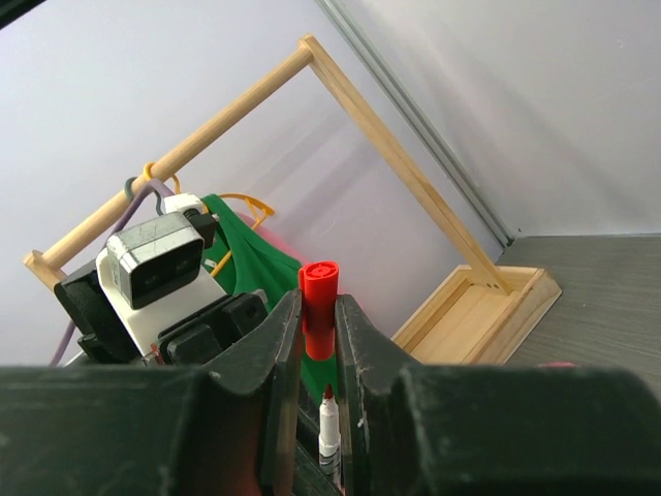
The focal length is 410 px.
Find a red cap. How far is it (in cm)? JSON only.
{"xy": [317, 278], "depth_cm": 13.1}
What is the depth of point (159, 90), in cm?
75.0
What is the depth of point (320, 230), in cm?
84.3
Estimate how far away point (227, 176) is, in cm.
78.8
